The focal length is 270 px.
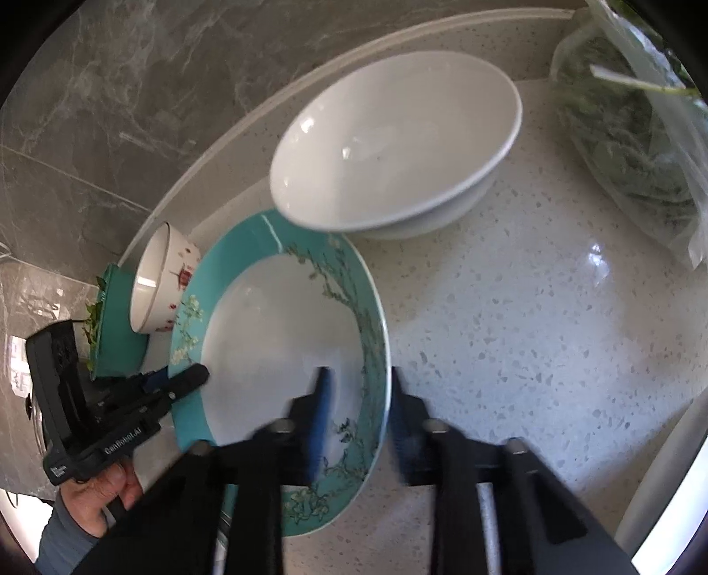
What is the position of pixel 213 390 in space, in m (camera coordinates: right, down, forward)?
(-0.114, 0.070, 0.189)

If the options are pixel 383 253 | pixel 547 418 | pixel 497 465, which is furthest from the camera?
pixel 383 253

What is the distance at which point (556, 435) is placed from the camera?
8.1 cm

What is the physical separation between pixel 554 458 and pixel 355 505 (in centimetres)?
10.3

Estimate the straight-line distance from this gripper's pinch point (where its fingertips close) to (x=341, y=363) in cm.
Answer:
1.4

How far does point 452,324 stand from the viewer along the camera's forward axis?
0.12 meters

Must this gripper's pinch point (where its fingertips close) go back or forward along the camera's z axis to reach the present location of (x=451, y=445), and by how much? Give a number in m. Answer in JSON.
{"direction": "back", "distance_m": 0.063}

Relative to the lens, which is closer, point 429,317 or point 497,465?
point 497,465

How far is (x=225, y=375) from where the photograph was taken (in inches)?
7.35

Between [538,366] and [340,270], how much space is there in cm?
10.8

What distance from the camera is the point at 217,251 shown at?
190 millimetres

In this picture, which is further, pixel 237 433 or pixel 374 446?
pixel 237 433

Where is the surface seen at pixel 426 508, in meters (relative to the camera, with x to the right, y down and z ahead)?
(0.034, 0.099, 0.099)

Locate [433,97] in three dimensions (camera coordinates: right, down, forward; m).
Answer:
(0.043, -0.111, 0.110)

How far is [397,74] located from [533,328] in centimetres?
14.9

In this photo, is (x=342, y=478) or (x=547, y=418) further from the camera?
(x=342, y=478)

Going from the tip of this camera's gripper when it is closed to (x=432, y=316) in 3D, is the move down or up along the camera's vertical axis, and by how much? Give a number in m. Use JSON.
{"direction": "up", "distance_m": 0.030}

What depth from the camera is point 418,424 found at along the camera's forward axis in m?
0.08

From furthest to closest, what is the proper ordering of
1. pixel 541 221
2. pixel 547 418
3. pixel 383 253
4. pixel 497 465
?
1. pixel 383 253
2. pixel 541 221
3. pixel 547 418
4. pixel 497 465

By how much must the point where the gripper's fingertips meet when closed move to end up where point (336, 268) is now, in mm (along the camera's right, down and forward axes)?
(-11, -55, 16)

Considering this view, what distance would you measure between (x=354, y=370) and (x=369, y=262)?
5.9 cm

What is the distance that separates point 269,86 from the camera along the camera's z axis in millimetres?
147

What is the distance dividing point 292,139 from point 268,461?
0.14 meters

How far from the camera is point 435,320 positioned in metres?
0.12

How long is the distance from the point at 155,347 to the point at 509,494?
39.4cm

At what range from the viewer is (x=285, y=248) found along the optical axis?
6.89 inches

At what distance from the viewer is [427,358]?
121 millimetres
